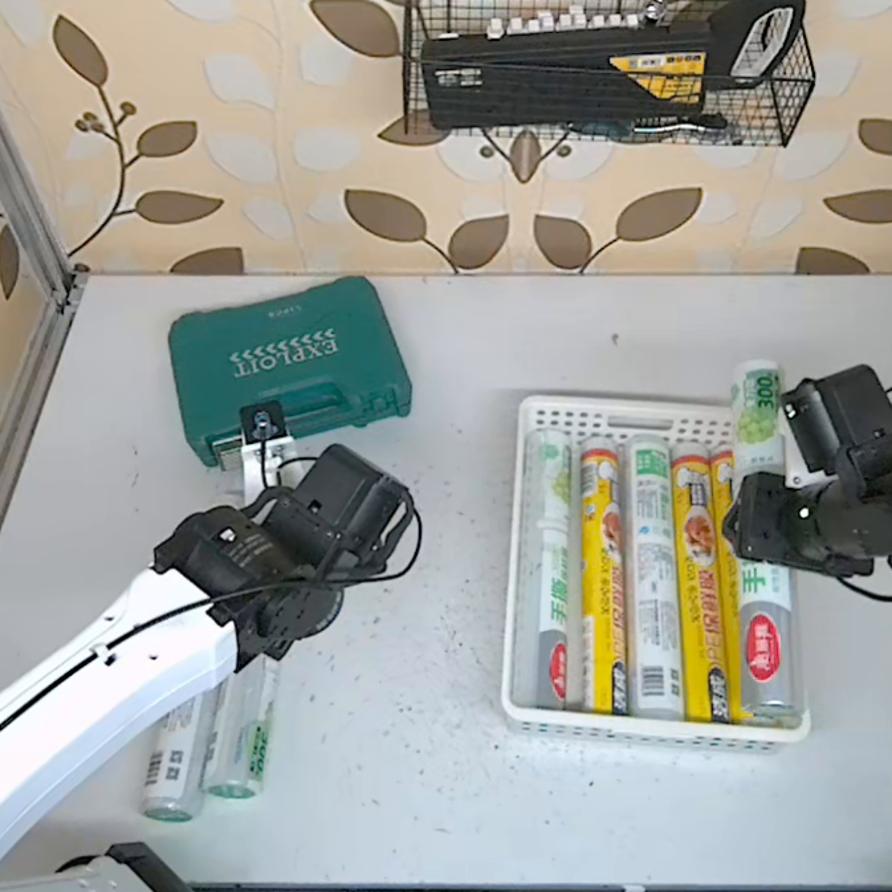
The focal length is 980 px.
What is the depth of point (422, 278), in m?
1.24
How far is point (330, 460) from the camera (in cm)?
61.5
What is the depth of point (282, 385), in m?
1.06
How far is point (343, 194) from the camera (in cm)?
117.3
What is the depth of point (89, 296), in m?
1.22
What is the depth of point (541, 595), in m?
0.91
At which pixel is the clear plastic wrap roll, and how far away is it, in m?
(172, 789), 0.810 m
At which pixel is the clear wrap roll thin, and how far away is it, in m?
(240, 708), 0.847 m
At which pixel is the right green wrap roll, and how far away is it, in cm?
(770, 659), 74.8 cm
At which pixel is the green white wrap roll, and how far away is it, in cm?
(655, 496), 97.5 cm
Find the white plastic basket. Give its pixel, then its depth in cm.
(640, 412), 100.2 cm
